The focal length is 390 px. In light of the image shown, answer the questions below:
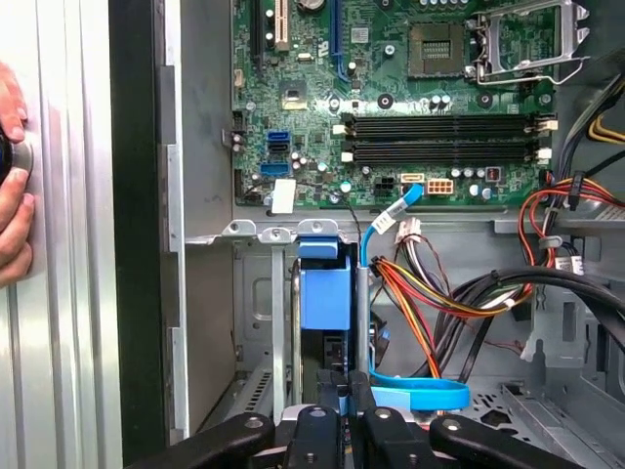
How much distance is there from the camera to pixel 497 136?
29.0 cm

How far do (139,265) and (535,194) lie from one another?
10.36 inches

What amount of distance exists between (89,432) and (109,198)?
0.218 meters

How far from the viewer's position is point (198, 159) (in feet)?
0.815

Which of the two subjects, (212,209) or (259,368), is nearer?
(212,209)

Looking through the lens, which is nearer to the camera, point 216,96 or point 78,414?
point 216,96

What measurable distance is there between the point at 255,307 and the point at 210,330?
7.1 centimetres

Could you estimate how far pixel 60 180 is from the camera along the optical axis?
344 mm

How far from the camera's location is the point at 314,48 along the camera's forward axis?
0.996ft

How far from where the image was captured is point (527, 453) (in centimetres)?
9.4

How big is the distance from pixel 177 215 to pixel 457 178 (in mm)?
219

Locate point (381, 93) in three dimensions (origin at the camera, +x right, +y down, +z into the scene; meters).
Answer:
(0.054, -0.114, 0.301)

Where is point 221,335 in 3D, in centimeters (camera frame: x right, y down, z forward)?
(-6.9, 7.2, 29.1)

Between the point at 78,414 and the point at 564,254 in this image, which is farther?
the point at 78,414

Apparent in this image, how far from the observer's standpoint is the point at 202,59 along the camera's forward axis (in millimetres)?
255

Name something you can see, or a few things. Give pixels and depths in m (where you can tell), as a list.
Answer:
- flat blue data cable (421,393)
- disk (324,292): 0.169 m

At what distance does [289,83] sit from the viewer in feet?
1.002

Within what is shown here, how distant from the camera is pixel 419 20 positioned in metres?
0.296
